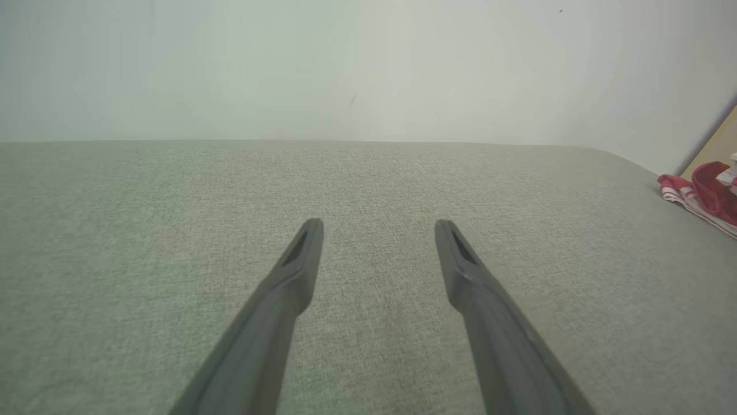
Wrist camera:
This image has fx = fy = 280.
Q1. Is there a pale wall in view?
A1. yes

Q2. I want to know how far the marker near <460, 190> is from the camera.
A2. I don't see the marker anywhere in the frame.

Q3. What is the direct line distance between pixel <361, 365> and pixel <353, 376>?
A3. Roughly 0.5 cm in a straight line.

